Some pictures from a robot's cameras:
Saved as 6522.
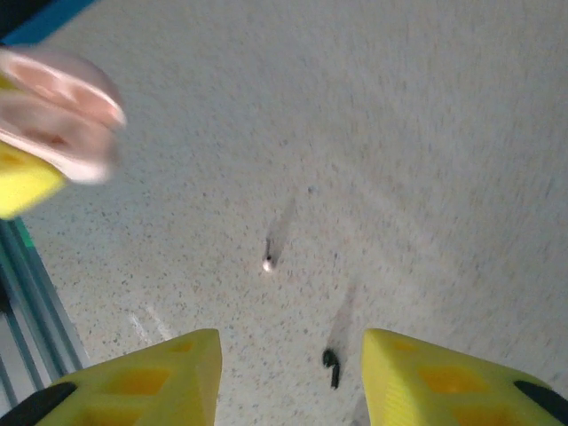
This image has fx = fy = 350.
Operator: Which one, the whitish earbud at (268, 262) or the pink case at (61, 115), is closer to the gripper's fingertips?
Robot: pink case
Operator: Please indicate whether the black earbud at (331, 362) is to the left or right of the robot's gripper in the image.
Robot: right
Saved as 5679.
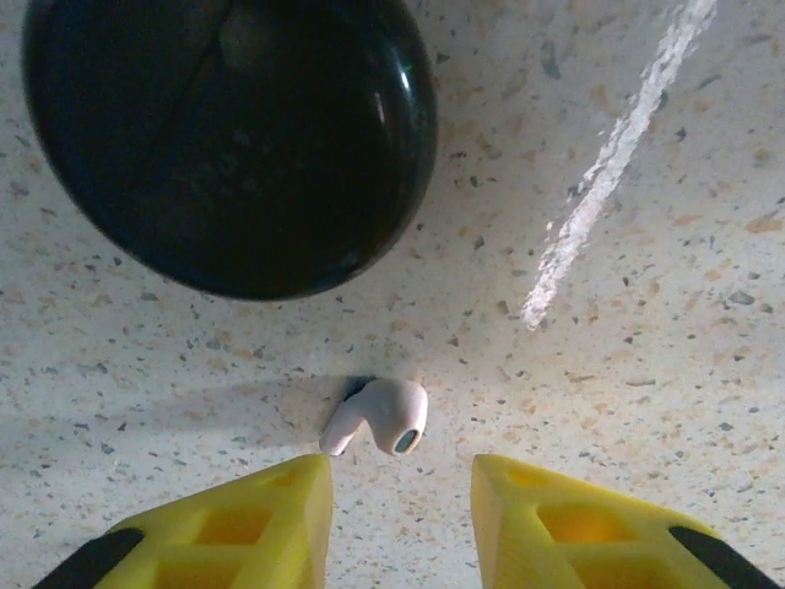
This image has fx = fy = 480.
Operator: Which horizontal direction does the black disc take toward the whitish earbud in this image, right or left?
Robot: right
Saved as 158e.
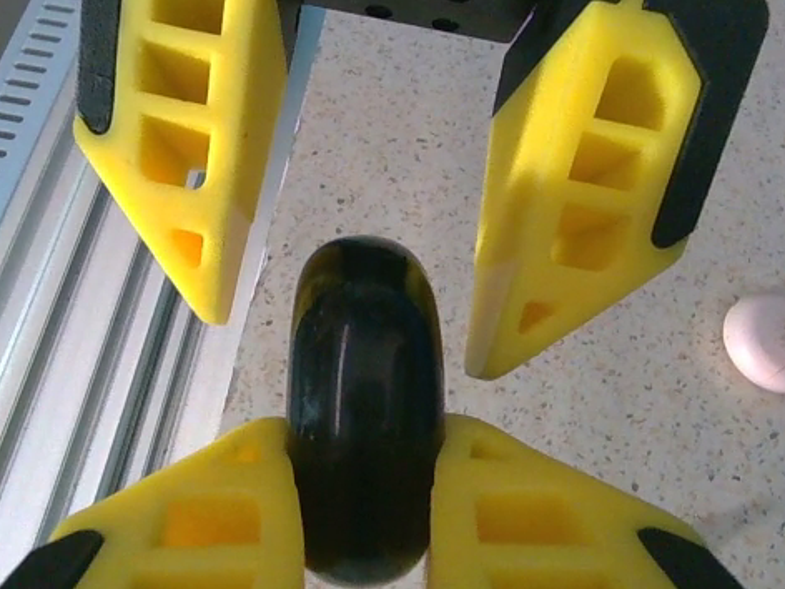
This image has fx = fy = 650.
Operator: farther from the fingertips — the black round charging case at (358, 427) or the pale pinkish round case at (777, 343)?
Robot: pale pinkish round case
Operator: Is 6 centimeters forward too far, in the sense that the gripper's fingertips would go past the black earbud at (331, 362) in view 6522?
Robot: No
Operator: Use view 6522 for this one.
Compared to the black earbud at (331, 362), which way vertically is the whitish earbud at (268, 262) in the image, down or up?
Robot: up
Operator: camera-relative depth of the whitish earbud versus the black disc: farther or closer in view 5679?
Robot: farther
